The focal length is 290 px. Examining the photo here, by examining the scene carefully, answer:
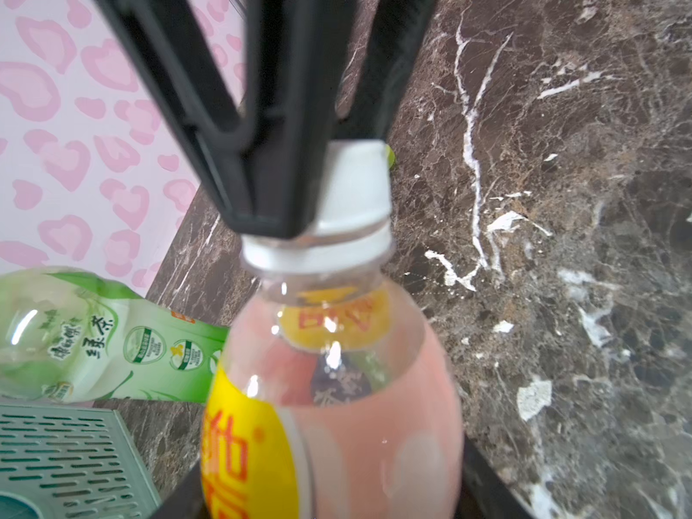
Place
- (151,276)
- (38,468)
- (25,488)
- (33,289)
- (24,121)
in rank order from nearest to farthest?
1. (33,289)
2. (25,488)
3. (38,468)
4. (24,121)
5. (151,276)

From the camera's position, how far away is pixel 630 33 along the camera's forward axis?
21.8 centimetres

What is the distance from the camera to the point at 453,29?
0.329 meters

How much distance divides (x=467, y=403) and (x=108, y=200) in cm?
57.8

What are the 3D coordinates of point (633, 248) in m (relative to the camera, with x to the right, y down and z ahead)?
(0.163, -0.006, 0.168)

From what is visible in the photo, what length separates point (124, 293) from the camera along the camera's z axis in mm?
175

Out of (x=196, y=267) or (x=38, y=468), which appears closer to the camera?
(x=38, y=468)

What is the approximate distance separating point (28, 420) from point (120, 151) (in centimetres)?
37.9

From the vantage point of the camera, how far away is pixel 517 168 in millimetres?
223

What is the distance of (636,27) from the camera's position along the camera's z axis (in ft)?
0.712

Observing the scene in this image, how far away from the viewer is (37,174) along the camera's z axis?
40.8 centimetres

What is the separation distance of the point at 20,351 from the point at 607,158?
0.346 meters

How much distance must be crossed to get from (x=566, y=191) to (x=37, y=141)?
637 millimetres

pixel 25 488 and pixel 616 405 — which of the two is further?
pixel 25 488

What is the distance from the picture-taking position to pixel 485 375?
181 mm

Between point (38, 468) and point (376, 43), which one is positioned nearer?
point (376, 43)

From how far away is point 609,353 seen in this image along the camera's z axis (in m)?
0.155

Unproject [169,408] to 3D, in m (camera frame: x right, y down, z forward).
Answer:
(-0.205, 0.161, 0.333)

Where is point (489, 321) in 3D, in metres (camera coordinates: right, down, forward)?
(0.094, 0.038, 0.192)

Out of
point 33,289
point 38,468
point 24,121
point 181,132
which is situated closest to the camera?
point 181,132

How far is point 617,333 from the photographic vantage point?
0.157 m

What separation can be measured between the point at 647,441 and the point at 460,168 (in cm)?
19.5

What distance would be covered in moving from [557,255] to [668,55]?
152 millimetres
